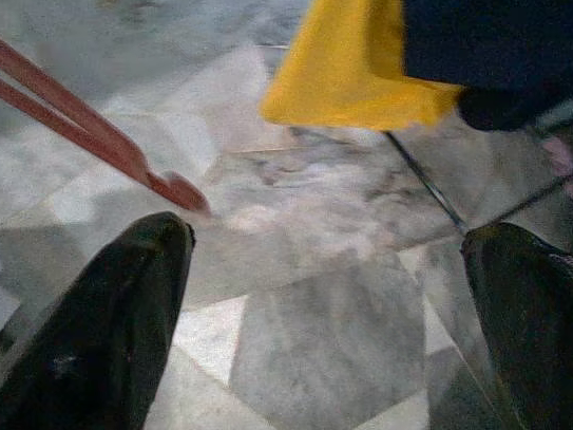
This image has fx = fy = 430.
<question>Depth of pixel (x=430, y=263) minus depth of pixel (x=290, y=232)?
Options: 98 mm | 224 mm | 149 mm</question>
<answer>149 mm</answer>
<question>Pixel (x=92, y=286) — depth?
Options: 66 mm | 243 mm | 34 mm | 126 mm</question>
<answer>66 mm</answer>
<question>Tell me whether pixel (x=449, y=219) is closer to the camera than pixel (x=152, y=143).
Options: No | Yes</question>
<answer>No</answer>
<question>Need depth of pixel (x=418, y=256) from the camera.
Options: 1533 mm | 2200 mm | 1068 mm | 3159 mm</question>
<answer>1068 mm</answer>
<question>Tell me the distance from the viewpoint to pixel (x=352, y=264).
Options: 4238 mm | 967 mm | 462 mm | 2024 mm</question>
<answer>967 mm</answer>
